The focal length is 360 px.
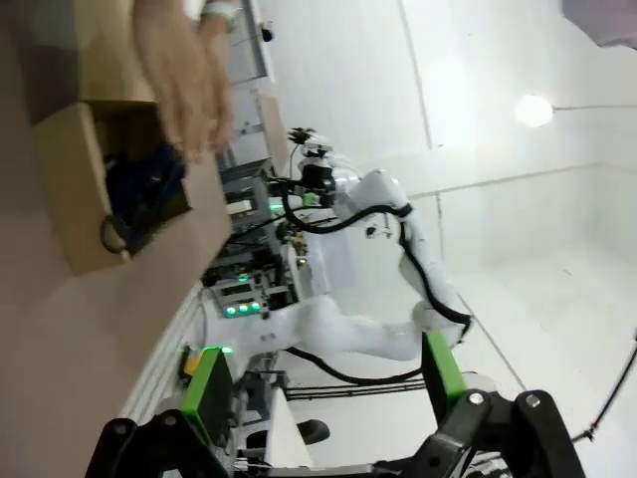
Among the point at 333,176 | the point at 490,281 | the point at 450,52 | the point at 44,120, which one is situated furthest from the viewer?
the point at 490,281

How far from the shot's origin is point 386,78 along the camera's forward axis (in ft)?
12.606

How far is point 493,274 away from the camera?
4.399 m

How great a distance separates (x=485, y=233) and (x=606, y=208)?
2.019m

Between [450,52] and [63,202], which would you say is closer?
[63,202]

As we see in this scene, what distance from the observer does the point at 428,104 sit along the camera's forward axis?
3.928 m

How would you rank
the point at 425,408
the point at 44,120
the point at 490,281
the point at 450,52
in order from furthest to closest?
the point at 490,281 → the point at 450,52 → the point at 425,408 → the point at 44,120

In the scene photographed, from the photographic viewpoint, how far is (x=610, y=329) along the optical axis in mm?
2827

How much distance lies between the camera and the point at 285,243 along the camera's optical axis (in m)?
2.767

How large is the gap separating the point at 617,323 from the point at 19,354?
441.8 centimetres

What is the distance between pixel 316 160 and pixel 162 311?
0.503 meters

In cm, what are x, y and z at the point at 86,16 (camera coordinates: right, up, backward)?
(-26.1, 25.4, -28.2)

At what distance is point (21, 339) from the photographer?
0.814 feet

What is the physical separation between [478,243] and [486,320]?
125.5cm

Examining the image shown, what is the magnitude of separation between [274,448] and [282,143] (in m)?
2.406

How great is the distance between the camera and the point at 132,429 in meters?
0.086

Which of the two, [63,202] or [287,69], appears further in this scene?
[287,69]

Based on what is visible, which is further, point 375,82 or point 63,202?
point 375,82

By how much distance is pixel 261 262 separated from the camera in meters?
2.932

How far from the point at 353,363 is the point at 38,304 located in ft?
10.429

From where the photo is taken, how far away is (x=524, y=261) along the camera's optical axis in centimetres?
446.8

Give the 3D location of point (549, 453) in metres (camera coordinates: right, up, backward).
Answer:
(0.059, -0.054, -0.067)

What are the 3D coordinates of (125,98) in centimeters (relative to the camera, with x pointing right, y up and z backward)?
(-24.6, 18.6, -38.6)
